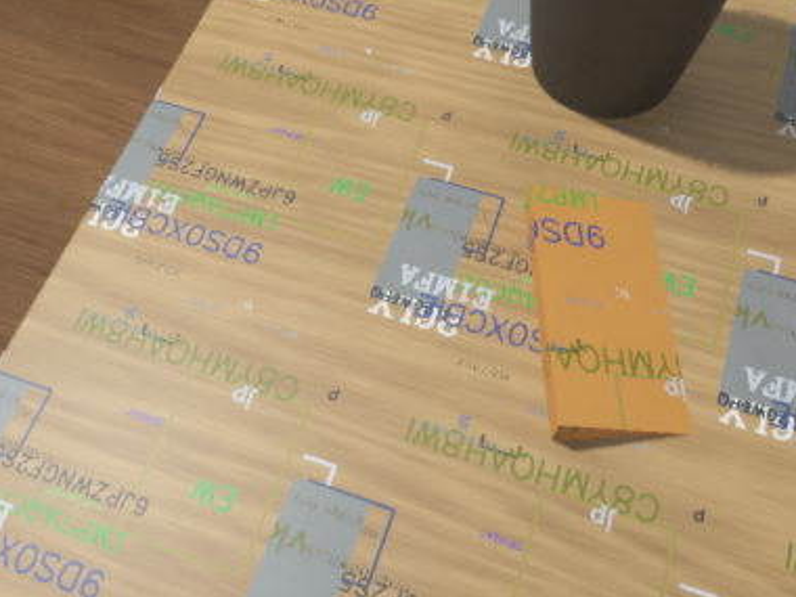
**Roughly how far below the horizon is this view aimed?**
63 degrees

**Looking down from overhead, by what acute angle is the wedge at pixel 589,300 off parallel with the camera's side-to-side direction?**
88 degrees

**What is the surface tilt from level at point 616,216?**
18 degrees

